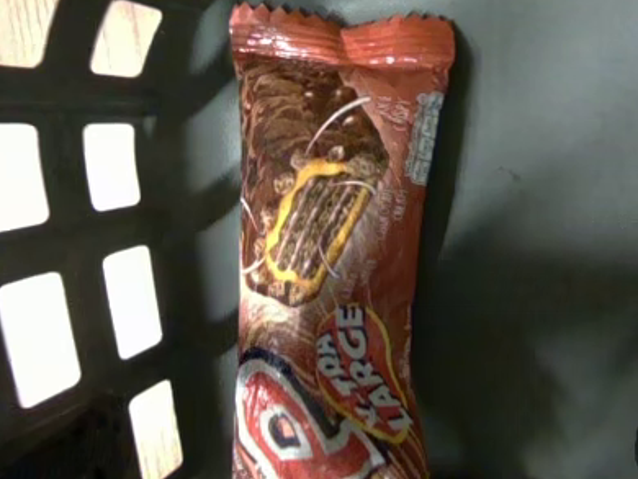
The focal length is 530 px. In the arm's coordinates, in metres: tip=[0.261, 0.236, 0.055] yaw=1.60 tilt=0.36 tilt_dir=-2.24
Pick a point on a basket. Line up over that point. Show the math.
Basket: pixel (51, 188)
Spot straight below the gripper: (390, 397)
Gap right in the image ≈ -0.070 m
Gap up in the image ≈ 0.039 m
Image right, in the arm's axes = (cos(yaw), sin(yaw)) = (cos(1.60), sin(1.60)) = (-0.029, 1.000)
Image up, in the arm's axes = (-sin(yaw), cos(yaw)) = (-1.000, -0.029)
Move = gap right · image right + gap up · image up = -0.070 · (-0.029, 1.000) + 0.039 · (-1.000, -0.029) = (-0.037, -0.071) m
New position = tip + move = (0.261, 0.236) + (-0.037, -0.071) = (0.224, 0.165) m
Distance to move = √((-0.037)² + (-0.071)²) = 0.080 m
Lined up before the move (within 0.02 m)? 0.080 ≥ 0.02, so no
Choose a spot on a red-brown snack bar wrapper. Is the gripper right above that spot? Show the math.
Red-brown snack bar wrapper: pixel (327, 254)
Spot straight below the gripper: (390, 397)
Gap right in the image ≈ -0.014 m
Gap up in the image ≈ 0.027 m
Image right, in the arm's axes = (cos(yaw), sin(yaw)) = (cos(1.60), sin(1.60)) = (-0.029, 1.000)
Image up, in the arm's axes = (-sin(yaw), cos(yaw)) = (-1.000, -0.029)
Move = gap right · image right + gap up · image up = -0.014 · (-0.029, 1.000) + 0.027 · (-1.000, -0.029) = (-0.027, -0.015) m
New position = tip + move = (0.261, 0.236) + (-0.027, -0.015) = (0.234, 0.221) m
Distance to move = √((-0.027)² + (-0.015)²) = 0.031 m
Lined up (within 0.02 m)? 0.031 ≥ 0.02, so no
